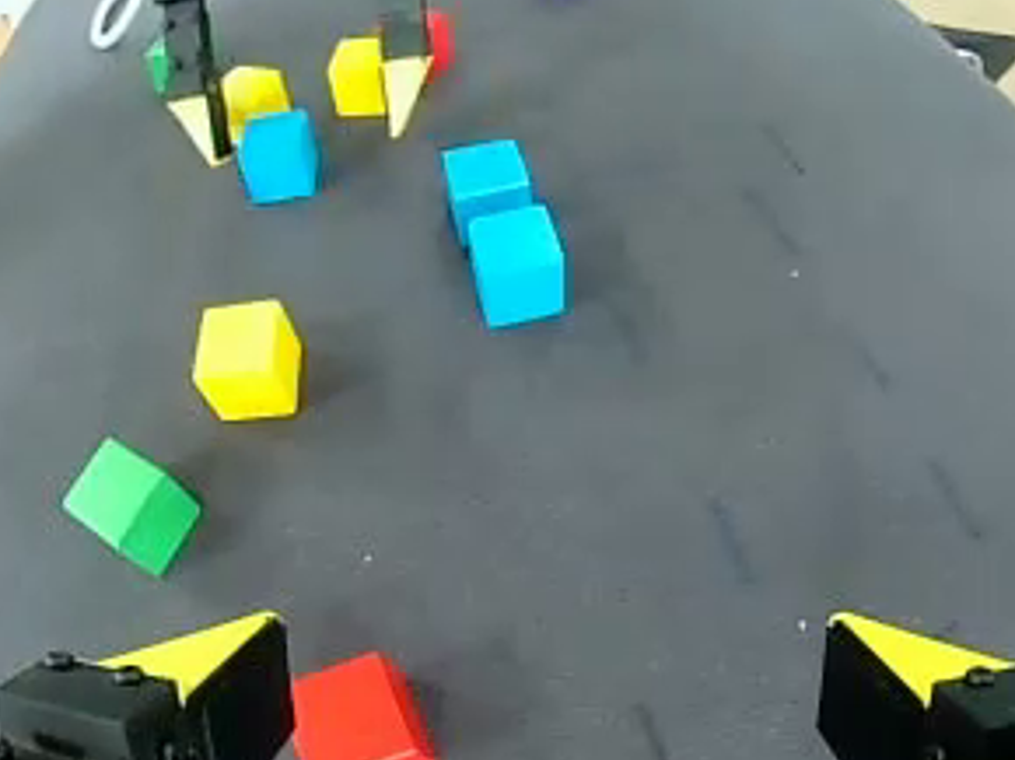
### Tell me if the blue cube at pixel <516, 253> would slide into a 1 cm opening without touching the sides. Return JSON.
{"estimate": false}

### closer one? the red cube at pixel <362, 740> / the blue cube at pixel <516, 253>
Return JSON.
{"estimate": "red cube"}

